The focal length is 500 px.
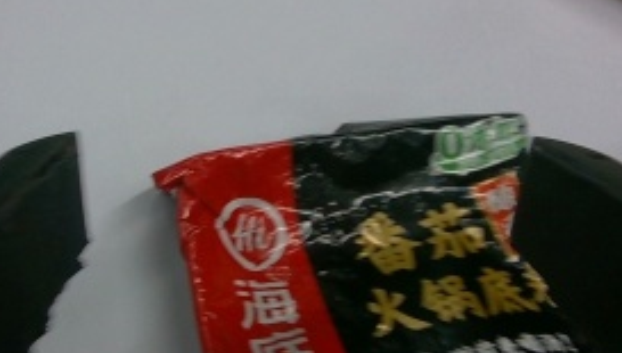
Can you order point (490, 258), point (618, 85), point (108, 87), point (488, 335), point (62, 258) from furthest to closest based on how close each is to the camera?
point (618, 85) > point (108, 87) > point (490, 258) > point (488, 335) > point (62, 258)

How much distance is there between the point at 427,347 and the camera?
156 mm

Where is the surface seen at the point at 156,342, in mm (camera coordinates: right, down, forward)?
(-53, 57, 168)

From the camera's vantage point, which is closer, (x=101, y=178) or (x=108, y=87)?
(x=101, y=178)

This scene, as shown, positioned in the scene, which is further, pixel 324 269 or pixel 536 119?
pixel 536 119

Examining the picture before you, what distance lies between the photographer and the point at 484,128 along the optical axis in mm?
206

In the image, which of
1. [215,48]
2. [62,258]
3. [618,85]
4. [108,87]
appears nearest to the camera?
[62,258]

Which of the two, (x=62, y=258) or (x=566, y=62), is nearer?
(x=62, y=258)

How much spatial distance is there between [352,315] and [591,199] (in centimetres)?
10.0

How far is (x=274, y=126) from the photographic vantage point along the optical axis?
0.743 ft

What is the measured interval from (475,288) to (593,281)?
10.2 centimetres

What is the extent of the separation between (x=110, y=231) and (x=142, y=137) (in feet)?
0.152

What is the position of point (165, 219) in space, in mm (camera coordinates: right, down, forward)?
(-58, 17, 193)

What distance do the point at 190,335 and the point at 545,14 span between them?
0.885 feet

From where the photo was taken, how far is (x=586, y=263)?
77 mm

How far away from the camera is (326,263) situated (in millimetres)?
176

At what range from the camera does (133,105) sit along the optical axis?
220 mm

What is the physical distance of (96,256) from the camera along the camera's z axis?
0.180m

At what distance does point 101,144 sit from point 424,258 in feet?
0.457

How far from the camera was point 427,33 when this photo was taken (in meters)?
0.279

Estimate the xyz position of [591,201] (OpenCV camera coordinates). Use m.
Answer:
(0.039, 0.003, 0.074)

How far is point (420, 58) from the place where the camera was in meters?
0.267

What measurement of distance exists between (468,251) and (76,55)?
0.198 m
